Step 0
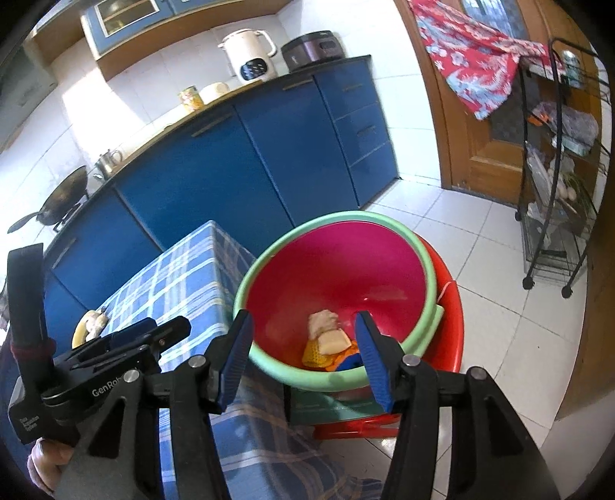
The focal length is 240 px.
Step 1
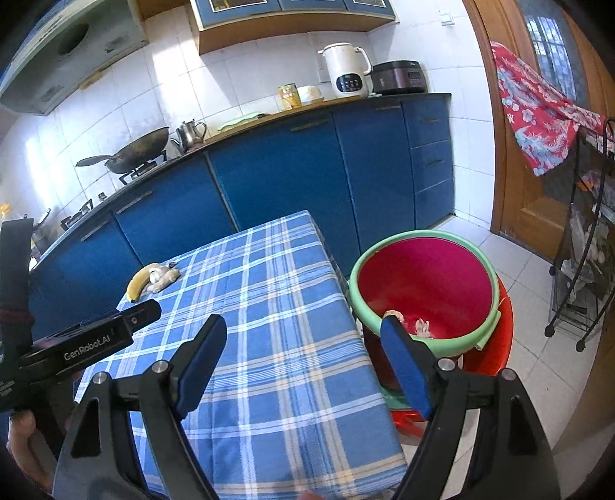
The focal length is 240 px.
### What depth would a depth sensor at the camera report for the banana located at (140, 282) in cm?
49.8

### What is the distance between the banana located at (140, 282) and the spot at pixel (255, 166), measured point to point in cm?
50.8

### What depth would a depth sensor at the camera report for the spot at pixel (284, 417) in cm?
19.3

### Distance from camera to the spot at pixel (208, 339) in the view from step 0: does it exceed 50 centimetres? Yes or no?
no

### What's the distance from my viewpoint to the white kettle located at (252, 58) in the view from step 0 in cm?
69.6

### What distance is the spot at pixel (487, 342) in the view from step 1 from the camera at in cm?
26.3

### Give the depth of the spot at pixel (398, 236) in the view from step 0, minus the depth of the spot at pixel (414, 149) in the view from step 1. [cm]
-67.8

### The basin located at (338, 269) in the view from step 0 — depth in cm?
40.4

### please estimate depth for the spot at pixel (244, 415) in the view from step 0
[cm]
16.5

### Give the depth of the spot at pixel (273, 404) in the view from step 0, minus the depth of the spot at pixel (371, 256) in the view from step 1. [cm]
-16.5

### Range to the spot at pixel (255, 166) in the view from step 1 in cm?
73.8

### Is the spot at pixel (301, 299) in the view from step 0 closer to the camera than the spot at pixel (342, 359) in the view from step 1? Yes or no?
no

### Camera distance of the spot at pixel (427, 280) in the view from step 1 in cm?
44.2

